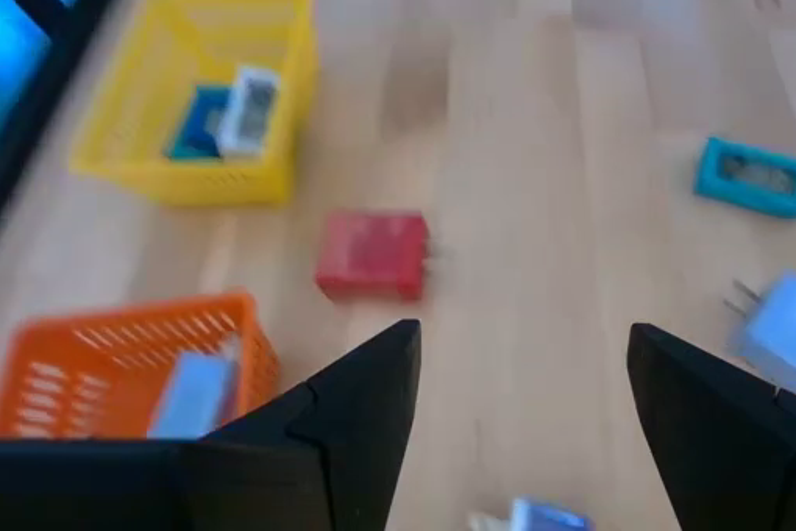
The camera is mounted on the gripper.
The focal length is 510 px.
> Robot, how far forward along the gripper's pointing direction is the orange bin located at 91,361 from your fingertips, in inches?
4.9 in
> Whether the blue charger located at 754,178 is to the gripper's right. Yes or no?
yes
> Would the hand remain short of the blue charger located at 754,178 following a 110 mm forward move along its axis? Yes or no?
yes
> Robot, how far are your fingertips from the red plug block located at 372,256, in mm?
180 mm
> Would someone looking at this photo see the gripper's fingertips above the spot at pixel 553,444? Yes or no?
yes
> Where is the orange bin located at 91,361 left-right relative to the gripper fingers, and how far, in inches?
left by 8.1 in
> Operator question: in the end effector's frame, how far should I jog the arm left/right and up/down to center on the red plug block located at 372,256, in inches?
left by 2.6 in; down by 1.6 in
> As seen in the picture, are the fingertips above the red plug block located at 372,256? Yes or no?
no
